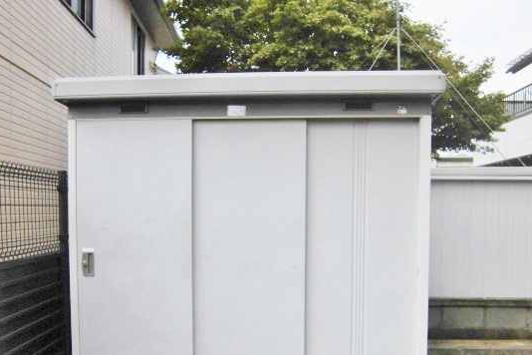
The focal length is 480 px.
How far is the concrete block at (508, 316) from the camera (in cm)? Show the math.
Opposite edges: (484, 318), (526, 318)
Physical size ≈ 40.0 cm
Size in pixels = 526 − 484 = 42 px
Depth = focal length × physical size ÷ size in pixels = 480 × 40.0 ÷ 42 = 457.1 cm
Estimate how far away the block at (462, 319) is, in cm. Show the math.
Opposite edges: (442, 317), (483, 317)
Physical size ≈ 39.5 cm
Size in pixels = 483 − 442 = 41 px
Depth = focal length × physical size ÷ size in pixels = 480 × 39.5 ÷ 41 = 462.4 cm
